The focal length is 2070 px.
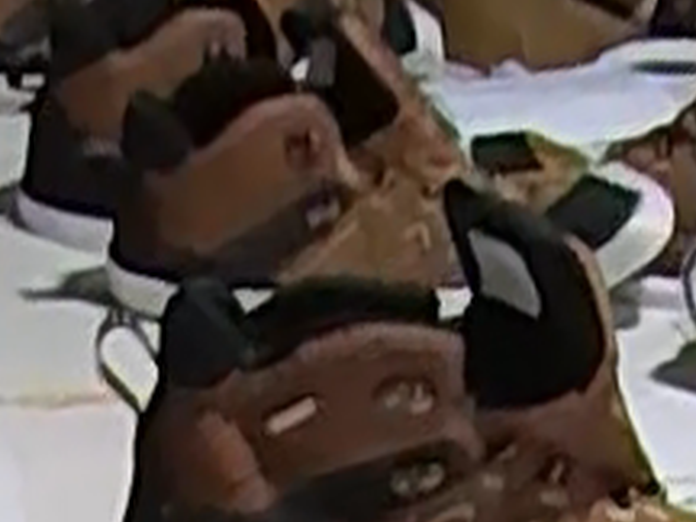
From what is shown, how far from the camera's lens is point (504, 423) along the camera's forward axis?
0.70 metres

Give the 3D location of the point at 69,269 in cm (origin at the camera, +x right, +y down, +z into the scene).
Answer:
(-15.6, 0.5, 117.1)

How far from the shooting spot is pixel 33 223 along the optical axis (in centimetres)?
122.4

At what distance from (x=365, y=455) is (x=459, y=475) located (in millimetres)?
33

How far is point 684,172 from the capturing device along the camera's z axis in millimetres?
1130

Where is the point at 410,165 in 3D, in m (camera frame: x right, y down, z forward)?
(0.031, -0.046, 1.005)

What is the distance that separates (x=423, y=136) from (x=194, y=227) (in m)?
0.14

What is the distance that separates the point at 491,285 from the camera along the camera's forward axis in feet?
2.24

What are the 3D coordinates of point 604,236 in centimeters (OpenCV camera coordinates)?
(13.6, -1.3, 109.8)

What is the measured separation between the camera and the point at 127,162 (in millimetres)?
1120

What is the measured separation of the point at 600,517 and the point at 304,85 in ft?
1.30

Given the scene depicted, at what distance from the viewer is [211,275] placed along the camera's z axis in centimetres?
110.7

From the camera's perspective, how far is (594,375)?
2.304 ft

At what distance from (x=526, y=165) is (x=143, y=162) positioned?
0.20 m

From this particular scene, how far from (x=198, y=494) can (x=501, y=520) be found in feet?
0.35

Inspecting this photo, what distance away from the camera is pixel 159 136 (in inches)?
41.64

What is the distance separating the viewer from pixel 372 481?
2.365 feet

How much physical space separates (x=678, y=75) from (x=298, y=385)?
936 mm
